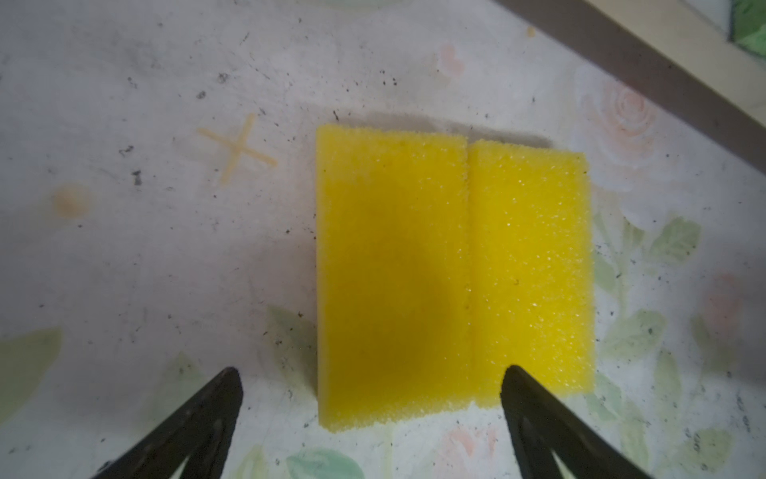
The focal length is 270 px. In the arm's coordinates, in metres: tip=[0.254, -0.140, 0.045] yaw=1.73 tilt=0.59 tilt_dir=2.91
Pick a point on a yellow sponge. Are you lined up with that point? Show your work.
Yellow sponge: at (530, 185)
Where the gripper would land: (362, 370)
Offset right in the image ≈ 0.083 m
Offset up in the image ≈ 0.075 m
Image right, in the arm's axes = (cos(yaw), sin(yaw)) = (cos(1.73), sin(1.73)) = (-0.159, 0.987)
Image up, in the arm's axes = (-sin(yaw), cos(yaw)) = (-0.987, -0.159)
Move = offset right × image right + offset up × image up = 0.083 × (-0.159, 0.987) + 0.075 × (-0.987, -0.159) = (-0.087, 0.070) m
Target = tip + move = (0.254, -0.140) + (-0.087, 0.070) = (0.167, -0.070) m
Length of the move = √((-0.087)² + 0.070²) = 0.112 m
Lined up (within 0.02 m)? 0.112 ≥ 0.02, so no
